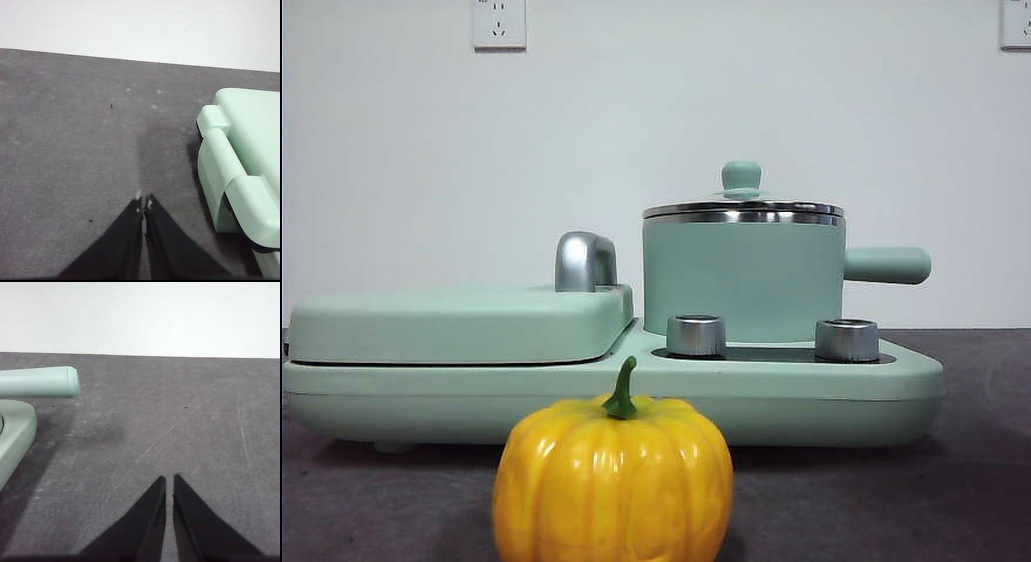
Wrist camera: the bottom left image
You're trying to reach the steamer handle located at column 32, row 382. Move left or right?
Left.

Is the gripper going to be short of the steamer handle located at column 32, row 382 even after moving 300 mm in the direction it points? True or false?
False.

